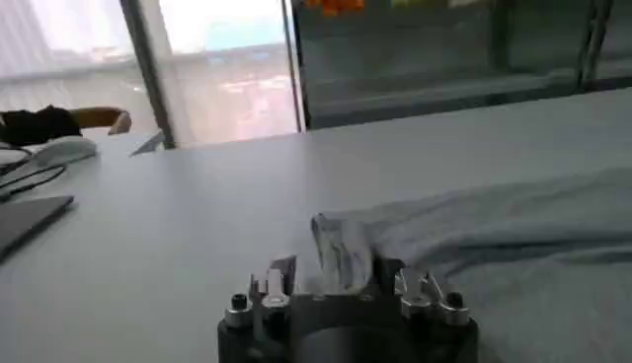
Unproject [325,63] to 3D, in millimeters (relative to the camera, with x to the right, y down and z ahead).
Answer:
(37, -538, 1433)

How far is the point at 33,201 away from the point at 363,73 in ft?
4.345

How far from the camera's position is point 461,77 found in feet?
4.319

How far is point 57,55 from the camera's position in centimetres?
153.4

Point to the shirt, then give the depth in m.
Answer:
(341, 252), 0.229 m

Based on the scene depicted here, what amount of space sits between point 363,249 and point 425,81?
1258mm

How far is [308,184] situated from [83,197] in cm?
30.4

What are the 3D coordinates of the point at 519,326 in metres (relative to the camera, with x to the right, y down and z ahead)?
(0.115, 0.080, 0.183)

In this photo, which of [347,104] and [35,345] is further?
[347,104]

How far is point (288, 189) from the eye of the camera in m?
0.387

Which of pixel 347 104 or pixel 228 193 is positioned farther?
pixel 347 104

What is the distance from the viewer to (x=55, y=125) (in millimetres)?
1413

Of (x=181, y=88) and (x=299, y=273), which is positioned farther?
(x=181, y=88)

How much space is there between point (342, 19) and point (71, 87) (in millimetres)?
1355

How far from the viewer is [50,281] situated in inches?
10.59

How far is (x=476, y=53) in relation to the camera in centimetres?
148.9

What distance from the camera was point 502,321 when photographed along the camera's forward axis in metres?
0.188

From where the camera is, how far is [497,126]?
523 mm
